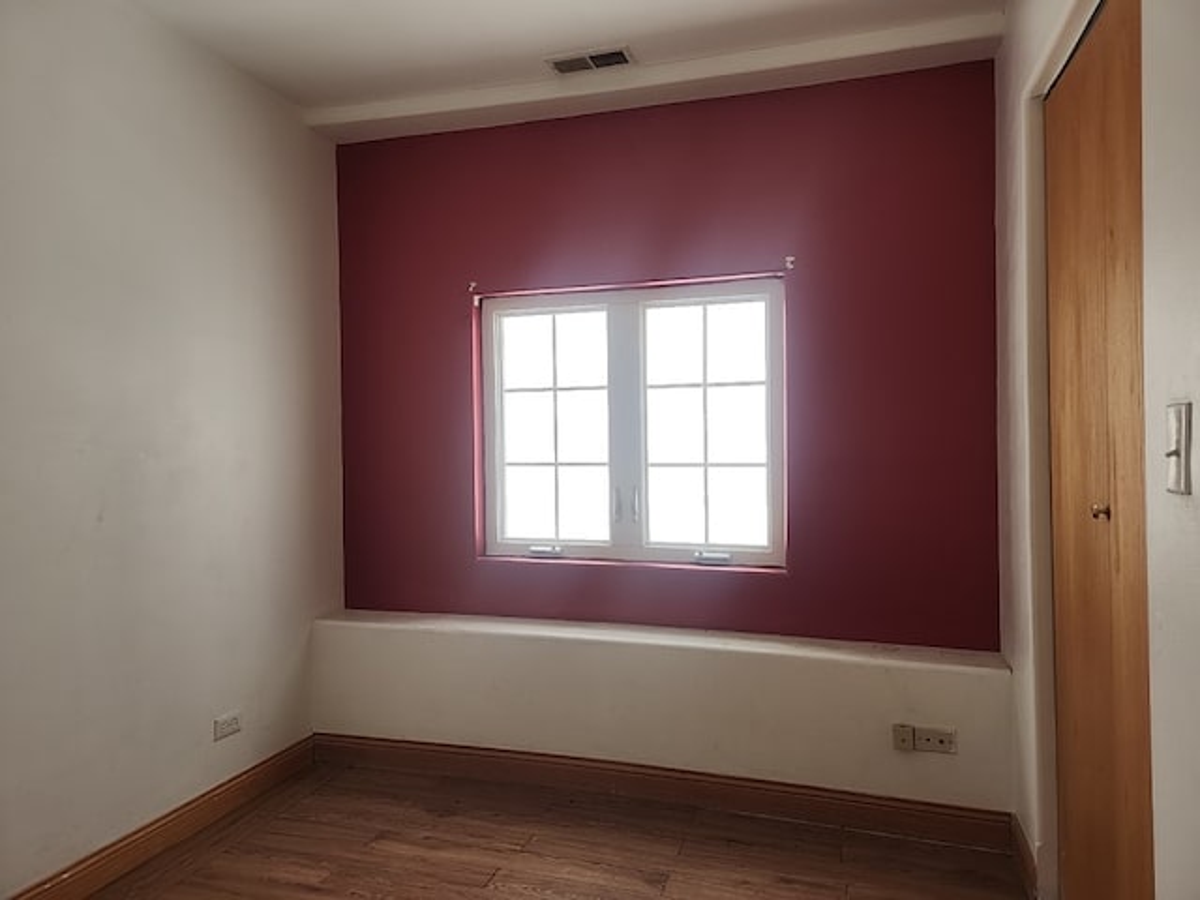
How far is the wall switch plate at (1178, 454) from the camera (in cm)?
112.0
